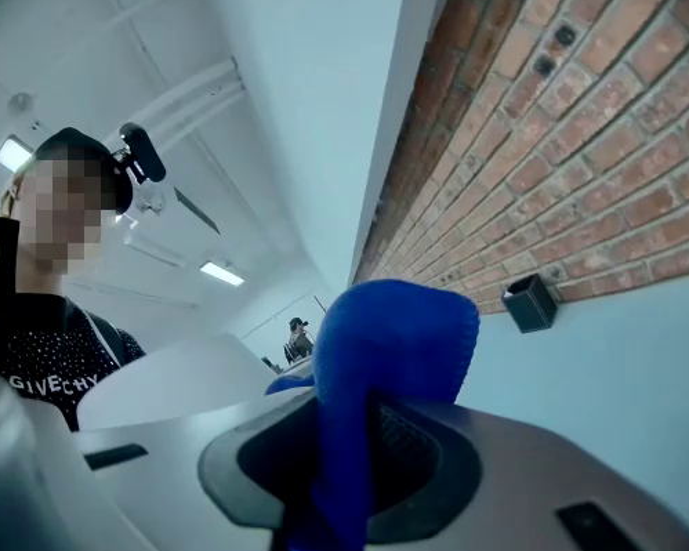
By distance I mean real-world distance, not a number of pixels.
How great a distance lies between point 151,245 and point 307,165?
1924 mm

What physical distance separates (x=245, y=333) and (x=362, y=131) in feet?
16.46

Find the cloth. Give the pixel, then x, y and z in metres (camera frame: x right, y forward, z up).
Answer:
(380, 356), at (0.018, 0.096, -0.039)

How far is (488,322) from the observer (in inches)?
26.91

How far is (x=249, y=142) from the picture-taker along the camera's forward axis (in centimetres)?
191.3

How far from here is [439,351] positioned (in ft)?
0.32

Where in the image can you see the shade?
(171, 370)

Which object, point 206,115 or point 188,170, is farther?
point 188,170

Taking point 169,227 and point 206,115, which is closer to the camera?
point 206,115

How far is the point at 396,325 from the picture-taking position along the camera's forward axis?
0.325 feet

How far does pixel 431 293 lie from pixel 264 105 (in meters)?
1.58

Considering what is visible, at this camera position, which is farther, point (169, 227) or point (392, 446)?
point (169, 227)

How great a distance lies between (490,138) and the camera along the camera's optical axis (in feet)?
1.24

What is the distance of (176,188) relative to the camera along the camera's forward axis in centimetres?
168.6

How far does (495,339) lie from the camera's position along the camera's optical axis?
553 mm

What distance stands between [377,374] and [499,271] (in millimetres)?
688

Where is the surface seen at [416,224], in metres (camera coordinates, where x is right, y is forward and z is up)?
(0.305, 0.856, 0.219)

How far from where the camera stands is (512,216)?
1.460 feet

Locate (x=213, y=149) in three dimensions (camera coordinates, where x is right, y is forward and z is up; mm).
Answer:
(-1303, 1729, 1282)
